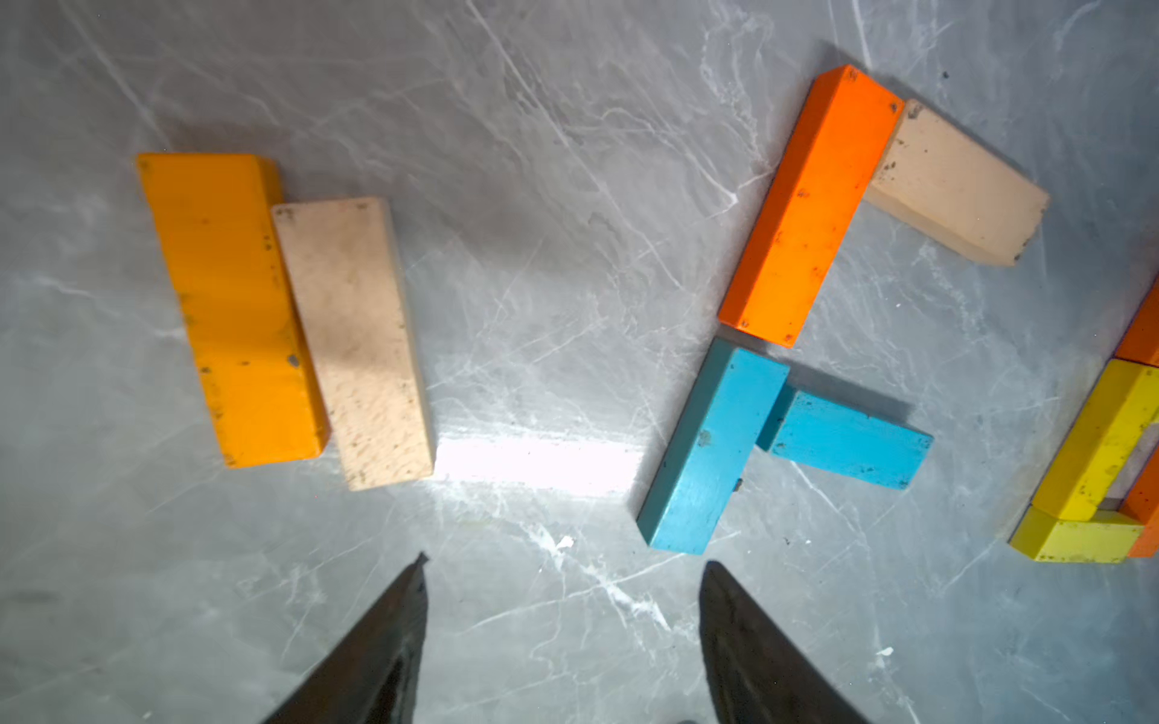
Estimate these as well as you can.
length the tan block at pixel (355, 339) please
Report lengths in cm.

~8.8cm

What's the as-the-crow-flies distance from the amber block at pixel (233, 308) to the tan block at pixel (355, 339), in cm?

~3.3cm

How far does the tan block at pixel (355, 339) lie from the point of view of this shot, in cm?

~12.8cm

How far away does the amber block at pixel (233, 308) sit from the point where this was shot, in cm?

~11.8cm

